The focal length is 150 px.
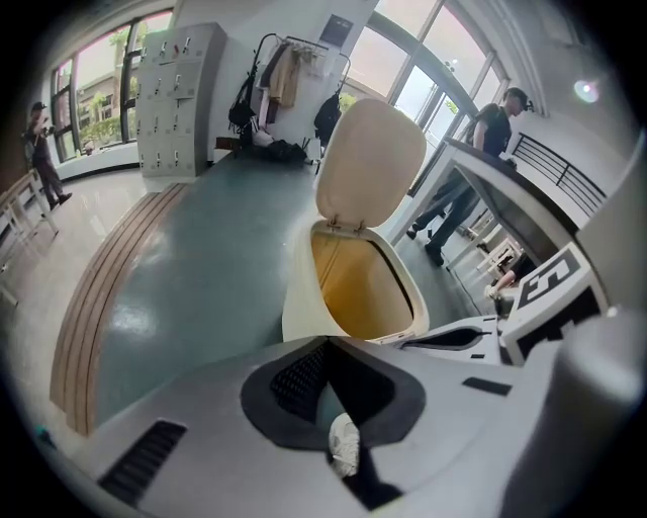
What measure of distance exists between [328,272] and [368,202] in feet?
0.794

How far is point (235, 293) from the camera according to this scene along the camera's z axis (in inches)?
20.69

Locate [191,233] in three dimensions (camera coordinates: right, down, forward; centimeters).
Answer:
(-68.7, -14.1, 62.2)

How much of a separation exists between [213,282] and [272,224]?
474 millimetres

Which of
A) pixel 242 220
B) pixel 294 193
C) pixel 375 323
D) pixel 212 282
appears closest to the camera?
pixel 375 323

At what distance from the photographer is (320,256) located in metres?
0.401

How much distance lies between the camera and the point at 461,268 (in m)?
1.502

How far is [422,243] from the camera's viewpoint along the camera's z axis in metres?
1.483

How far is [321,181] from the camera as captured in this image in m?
0.239

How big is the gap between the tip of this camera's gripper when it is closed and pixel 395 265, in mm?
245

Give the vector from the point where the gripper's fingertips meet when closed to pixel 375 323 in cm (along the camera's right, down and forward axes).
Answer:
(12.0, 11.0, 26.1)

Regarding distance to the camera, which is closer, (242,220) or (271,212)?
(242,220)

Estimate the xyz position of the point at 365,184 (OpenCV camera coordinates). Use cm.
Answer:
(7.2, -14.1, 26.1)

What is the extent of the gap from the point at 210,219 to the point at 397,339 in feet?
3.218

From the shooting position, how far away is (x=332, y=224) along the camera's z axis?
0.307m

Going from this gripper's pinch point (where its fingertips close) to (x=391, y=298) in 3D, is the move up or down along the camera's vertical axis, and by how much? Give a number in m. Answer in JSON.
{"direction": "down", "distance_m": 0.032}

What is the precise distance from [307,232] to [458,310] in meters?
1.349

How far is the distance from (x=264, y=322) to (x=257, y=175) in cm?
132.9

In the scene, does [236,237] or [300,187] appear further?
[300,187]

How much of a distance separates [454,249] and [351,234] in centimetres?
239.0

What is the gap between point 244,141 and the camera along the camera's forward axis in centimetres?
136.2

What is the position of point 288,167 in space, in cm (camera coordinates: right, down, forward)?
(-45.5, -112.9, 164.5)

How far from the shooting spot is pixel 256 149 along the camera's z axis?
1.498 metres

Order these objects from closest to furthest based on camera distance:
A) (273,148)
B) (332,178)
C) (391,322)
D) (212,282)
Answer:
(332,178) < (391,322) < (212,282) < (273,148)

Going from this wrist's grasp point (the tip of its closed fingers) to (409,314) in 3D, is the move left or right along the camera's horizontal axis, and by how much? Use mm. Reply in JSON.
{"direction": "right", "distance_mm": 151}

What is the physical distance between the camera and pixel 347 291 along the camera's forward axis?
49.3 cm

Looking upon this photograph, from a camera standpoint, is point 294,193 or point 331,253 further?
point 294,193
